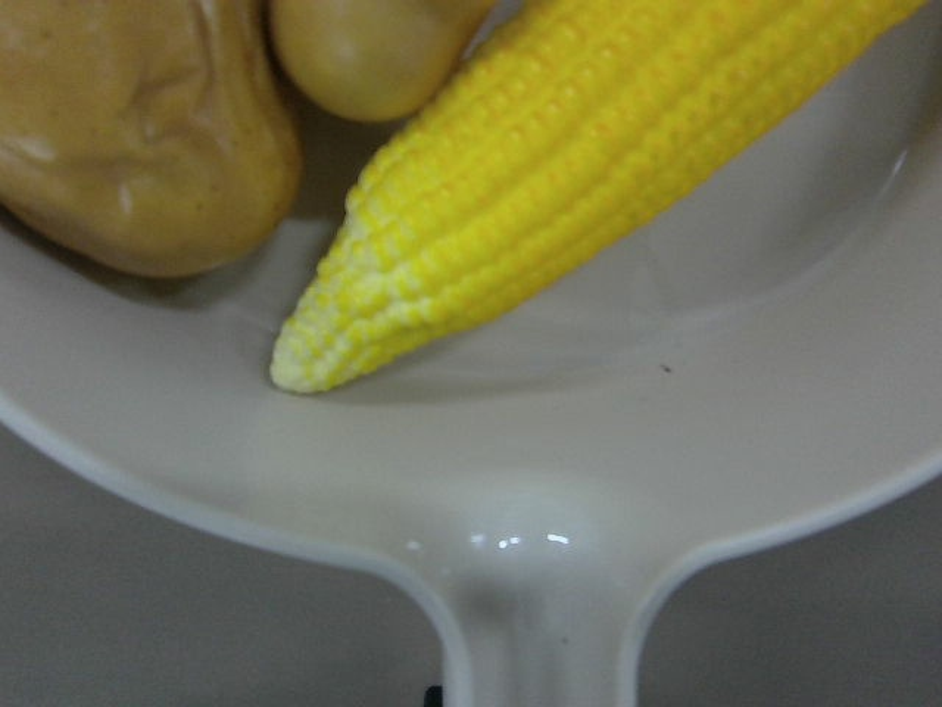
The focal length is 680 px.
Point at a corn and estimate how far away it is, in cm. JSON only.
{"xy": [596, 109], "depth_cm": 12.5}
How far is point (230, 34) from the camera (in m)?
0.117
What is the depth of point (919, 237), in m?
0.155
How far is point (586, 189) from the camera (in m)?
0.130
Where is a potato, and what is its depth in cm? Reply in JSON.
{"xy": [152, 146], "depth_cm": 11.9}
